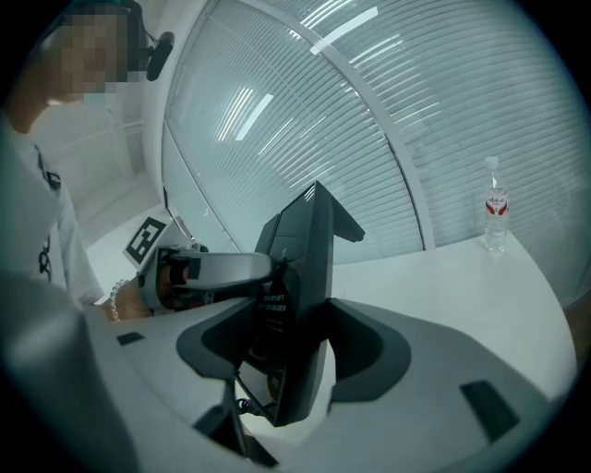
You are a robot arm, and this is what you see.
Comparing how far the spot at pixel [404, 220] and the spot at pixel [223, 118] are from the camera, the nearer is the spot at pixel [404, 220].
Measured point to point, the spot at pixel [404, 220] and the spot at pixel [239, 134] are 73.2cm apart.
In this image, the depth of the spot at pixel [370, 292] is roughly 37.0cm.
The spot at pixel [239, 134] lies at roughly 51.9cm from the camera.
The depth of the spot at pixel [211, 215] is 101.6cm.
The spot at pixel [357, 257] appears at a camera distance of 55.1cm.
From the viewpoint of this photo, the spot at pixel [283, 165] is 51.2cm away.
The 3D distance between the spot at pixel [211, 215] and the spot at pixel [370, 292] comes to 115.6cm.
